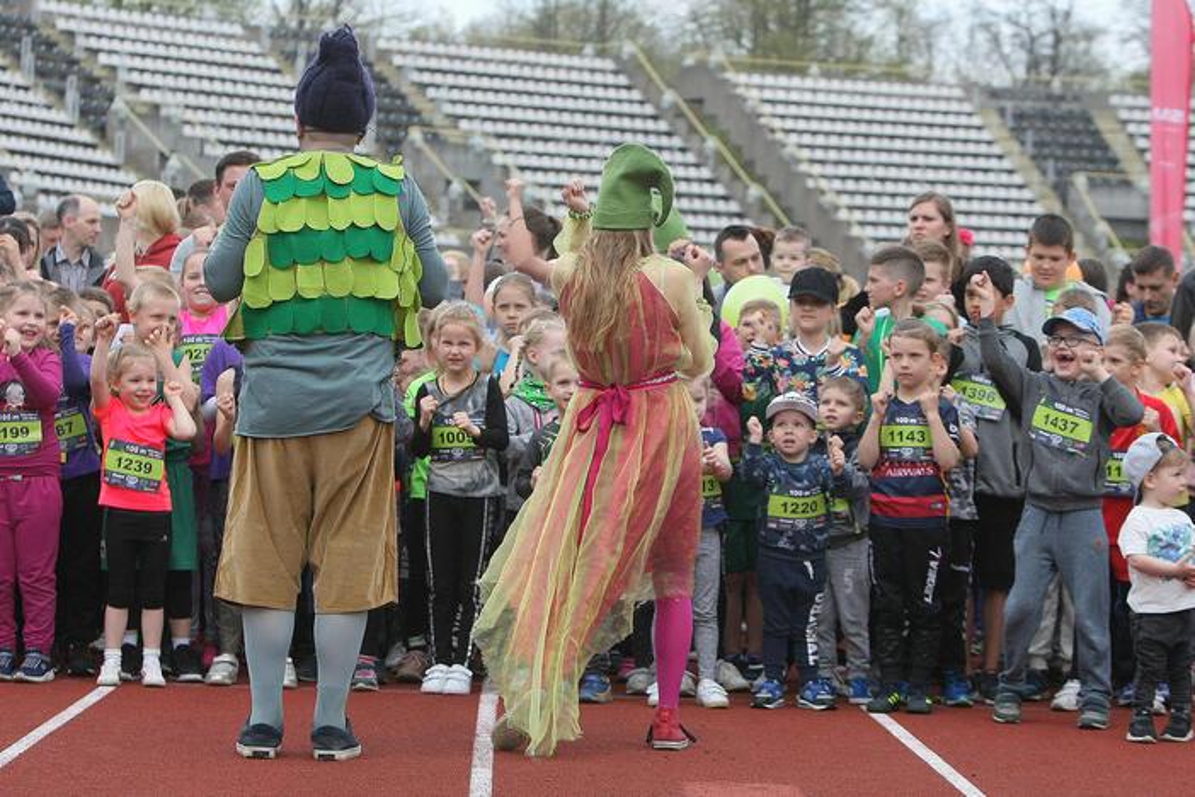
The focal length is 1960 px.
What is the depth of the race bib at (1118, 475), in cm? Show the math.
Edge pixels: (1119, 451), (1118, 497)
Real size: about 21.6 cm
Size in pixels = sqrt((1119 - 1118)^2 + (497 - 451)^2) = 46 px
Depth = focal length * real size / size in pixels = 1960 * 21.6 / 46 = 920.3 cm
